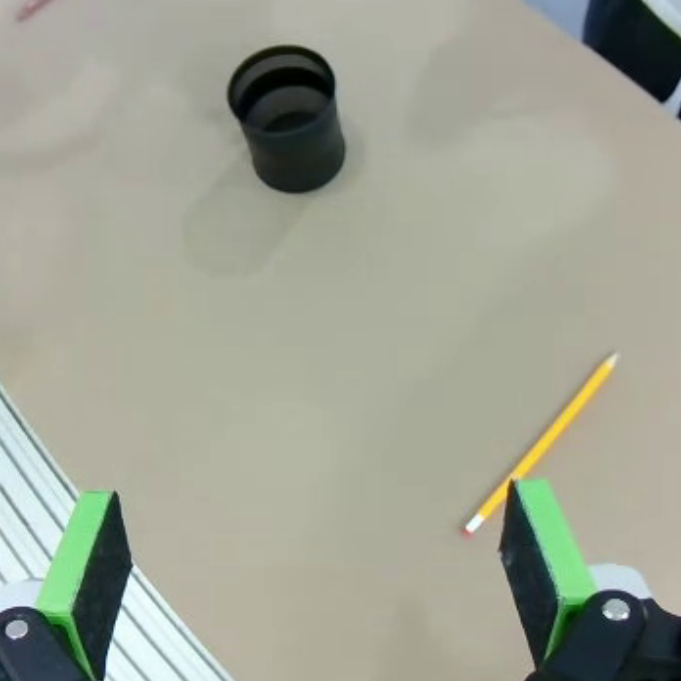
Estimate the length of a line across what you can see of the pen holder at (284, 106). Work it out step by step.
Physical size ≈ 12.0 cm
Edge pixels: (265, 49), (318, 186)
Size in pixels = √((318 - 265)² + (186 - 49)²) = 147 px
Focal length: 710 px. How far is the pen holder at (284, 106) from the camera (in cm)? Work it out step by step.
Depth = focal length · physical size / size in pixels = 710 · 12.0 / 147 = 58.0 cm
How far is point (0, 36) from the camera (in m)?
0.70
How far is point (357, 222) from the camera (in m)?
0.58
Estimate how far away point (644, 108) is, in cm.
58.4
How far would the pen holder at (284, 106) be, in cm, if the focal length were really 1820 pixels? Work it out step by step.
Depth = focal length · physical size / size in pixels = 1820 · 12.0 / 147 = 148.6 cm
